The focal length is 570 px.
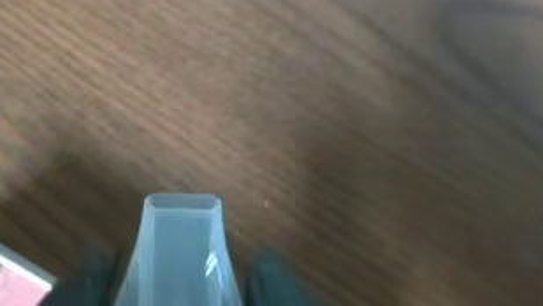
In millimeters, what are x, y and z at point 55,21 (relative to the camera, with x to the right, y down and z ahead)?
(-112, -67, 278)

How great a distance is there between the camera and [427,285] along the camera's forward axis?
28.2 cm

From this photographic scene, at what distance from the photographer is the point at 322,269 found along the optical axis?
27.4cm

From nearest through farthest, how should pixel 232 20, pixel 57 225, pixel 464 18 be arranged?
1. pixel 57 225
2. pixel 232 20
3. pixel 464 18

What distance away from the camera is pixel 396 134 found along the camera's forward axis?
298 mm

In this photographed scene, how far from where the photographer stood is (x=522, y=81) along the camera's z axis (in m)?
0.32

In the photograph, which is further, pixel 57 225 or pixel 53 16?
pixel 53 16

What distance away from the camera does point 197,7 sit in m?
0.29

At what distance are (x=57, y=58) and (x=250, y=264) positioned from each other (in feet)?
0.45

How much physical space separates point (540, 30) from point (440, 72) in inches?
2.60

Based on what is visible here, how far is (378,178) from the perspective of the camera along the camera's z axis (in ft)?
0.95

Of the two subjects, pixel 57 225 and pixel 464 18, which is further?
pixel 464 18

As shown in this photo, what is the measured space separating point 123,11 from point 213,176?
99 mm

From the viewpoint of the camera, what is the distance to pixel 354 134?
0.29 metres

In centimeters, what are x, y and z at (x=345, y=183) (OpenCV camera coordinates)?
(3.4, 1.4, 28.6)

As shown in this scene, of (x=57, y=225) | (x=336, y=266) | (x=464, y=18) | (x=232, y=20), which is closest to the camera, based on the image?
(x=57, y=225)

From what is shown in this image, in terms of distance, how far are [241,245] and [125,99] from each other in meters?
0.09

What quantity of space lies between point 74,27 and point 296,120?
123 millimetres

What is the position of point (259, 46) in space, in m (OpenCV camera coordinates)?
(-0.007, -0.055, 0.297)

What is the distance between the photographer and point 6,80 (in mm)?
265

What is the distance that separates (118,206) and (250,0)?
0.424 ft

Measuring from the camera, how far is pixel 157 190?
0.27m
